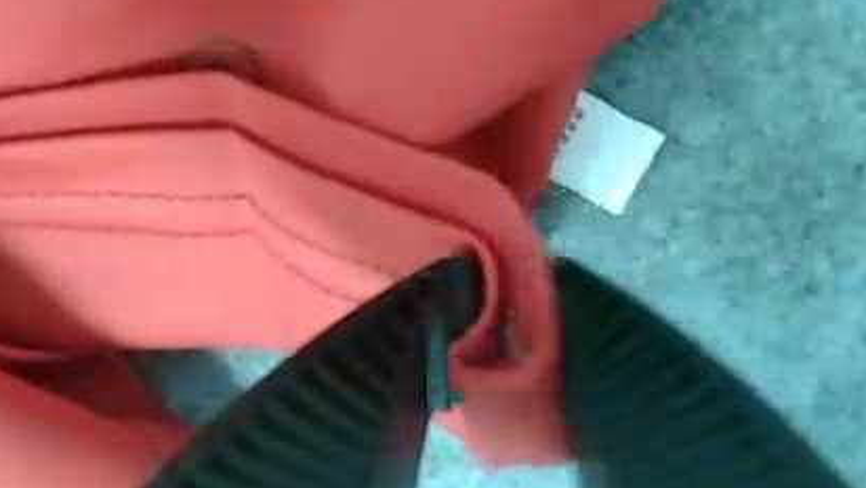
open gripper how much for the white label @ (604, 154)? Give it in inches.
about 0.5 in

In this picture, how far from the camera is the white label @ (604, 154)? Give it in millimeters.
about 142 mm

